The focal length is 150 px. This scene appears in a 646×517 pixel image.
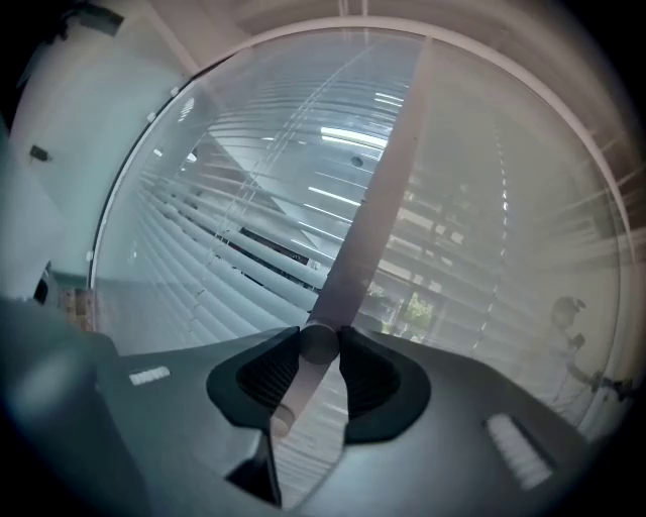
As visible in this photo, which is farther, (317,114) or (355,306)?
(317,114)

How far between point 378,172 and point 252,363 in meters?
0.150

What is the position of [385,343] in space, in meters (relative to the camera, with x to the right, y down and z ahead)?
(0.033, 0.046, 0.069)

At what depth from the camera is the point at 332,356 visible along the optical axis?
9.4cm

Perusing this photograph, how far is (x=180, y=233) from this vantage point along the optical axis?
191mm

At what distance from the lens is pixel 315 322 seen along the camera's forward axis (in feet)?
0.322

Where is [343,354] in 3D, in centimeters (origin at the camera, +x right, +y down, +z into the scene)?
(1.4, 6.6, 9.0)

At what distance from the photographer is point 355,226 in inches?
4.14

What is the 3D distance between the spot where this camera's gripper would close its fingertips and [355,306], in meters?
0.035

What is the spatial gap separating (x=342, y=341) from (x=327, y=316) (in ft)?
0.067

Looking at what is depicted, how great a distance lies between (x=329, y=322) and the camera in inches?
3.99

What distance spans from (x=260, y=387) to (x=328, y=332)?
52mm

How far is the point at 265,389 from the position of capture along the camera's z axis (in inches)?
2.45

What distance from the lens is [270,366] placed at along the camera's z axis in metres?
0.067

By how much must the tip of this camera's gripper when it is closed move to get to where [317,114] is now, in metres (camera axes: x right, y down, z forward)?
(0.001, -0.249, 0.062)

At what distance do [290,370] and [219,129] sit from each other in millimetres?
400

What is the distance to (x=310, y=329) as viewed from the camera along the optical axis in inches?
3.77

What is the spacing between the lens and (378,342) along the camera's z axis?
0.071m

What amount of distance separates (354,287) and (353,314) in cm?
2.0

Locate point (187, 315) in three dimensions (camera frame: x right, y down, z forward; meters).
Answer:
(-0.180, 0.081, 0.158)

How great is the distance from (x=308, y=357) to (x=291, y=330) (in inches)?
0.98
